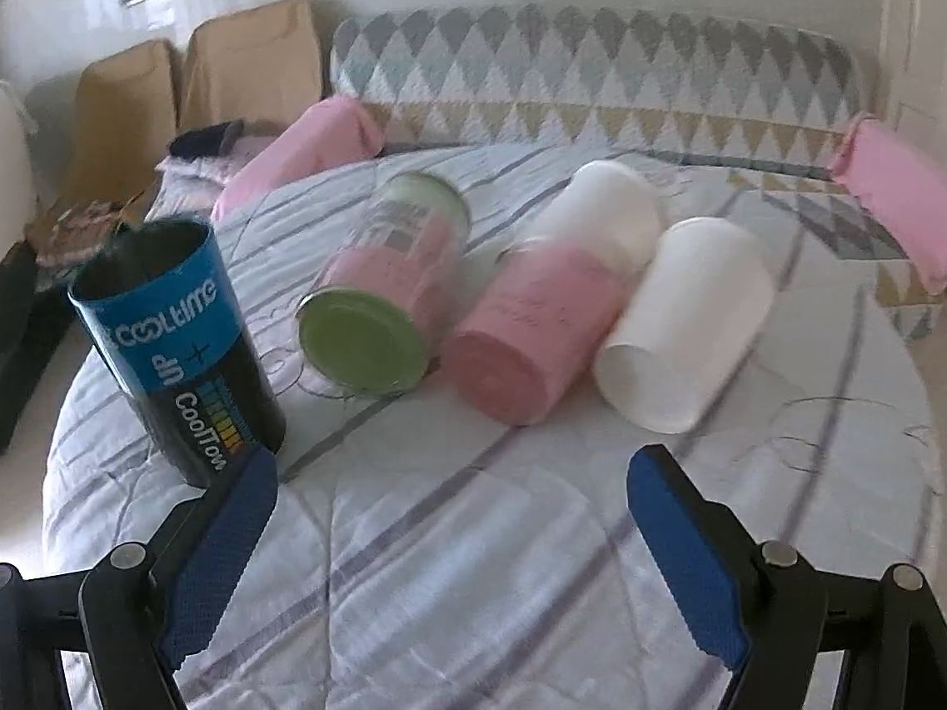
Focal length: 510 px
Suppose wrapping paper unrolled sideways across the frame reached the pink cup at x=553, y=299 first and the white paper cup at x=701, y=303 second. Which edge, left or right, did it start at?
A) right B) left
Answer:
B
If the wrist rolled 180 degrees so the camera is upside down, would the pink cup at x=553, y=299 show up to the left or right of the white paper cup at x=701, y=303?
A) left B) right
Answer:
B
